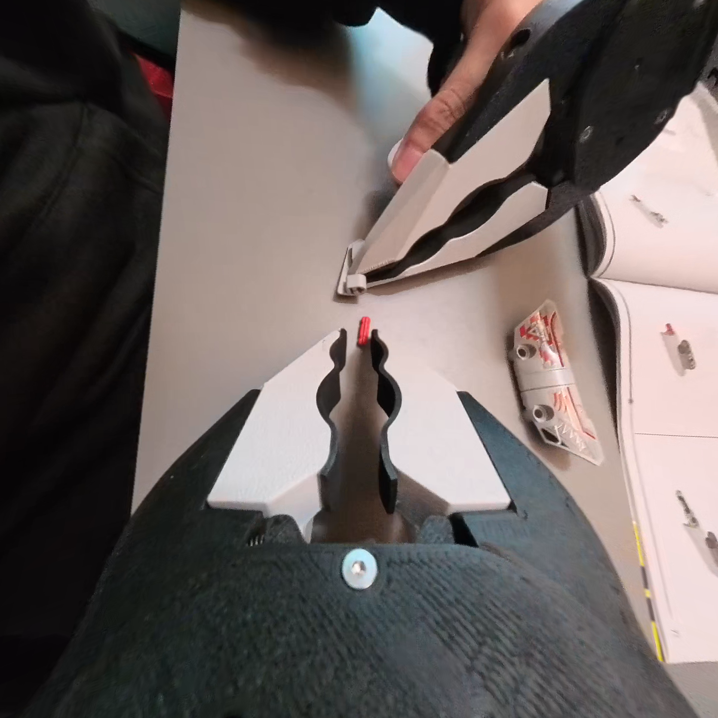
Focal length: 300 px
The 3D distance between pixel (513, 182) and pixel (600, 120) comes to 0.04m.
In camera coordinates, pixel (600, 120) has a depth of 0.12m.
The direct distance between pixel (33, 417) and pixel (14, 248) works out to 0.08m.
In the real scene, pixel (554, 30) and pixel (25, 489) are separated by 0.30m, point to point.
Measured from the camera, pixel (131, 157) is 0.18m away.
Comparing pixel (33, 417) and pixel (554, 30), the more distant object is pixel (33, 417).
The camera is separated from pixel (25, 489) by 0.16m.
